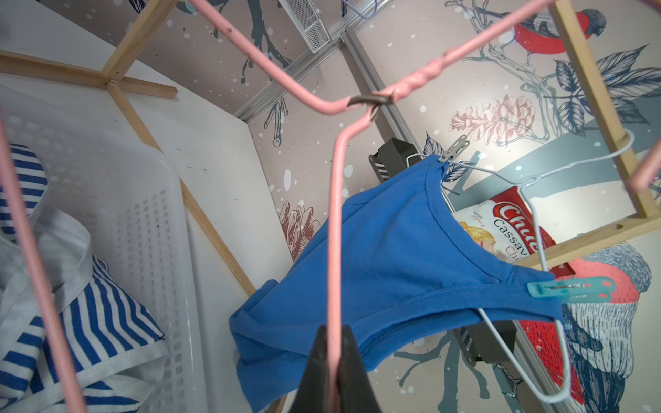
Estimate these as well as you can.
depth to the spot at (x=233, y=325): 37 centimeters
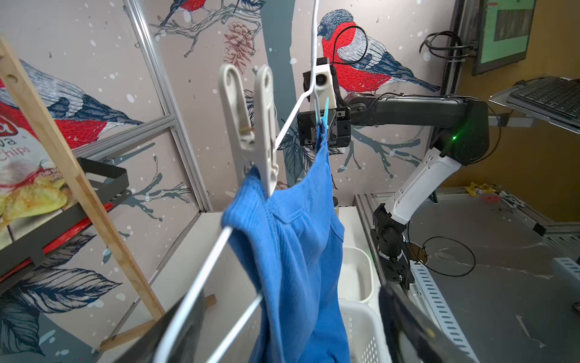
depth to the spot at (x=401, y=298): 8 centimeters
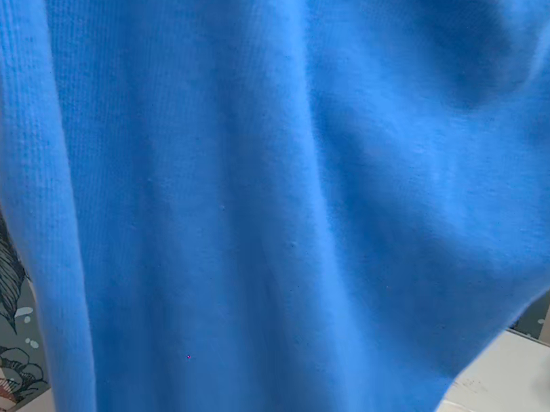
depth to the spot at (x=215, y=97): 14 centimeters
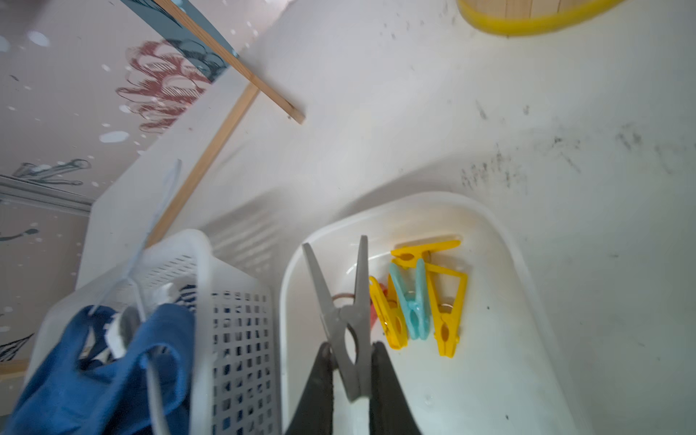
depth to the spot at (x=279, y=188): 32 centimeters
